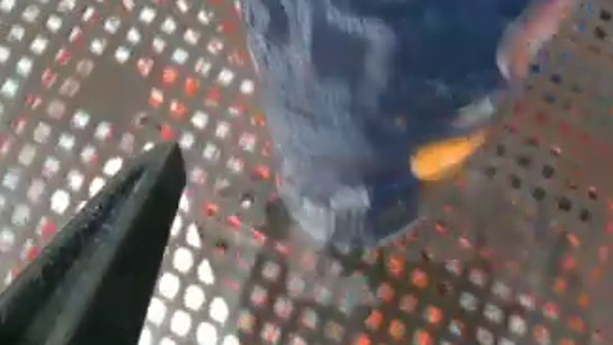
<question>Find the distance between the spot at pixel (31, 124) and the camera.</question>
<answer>28.3 centimeters.</answer>
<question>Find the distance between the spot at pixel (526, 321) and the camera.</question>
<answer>24.9 centimeters.</answer>
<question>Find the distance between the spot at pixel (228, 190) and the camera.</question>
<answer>26.9 centimeters.</answer>
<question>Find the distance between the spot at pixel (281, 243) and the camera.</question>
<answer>26.0 centimeters.</answer>
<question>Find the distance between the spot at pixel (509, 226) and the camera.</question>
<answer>26.1 centimeters.</answer>
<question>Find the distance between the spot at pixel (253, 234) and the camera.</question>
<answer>26.1 centimeters.</answer>
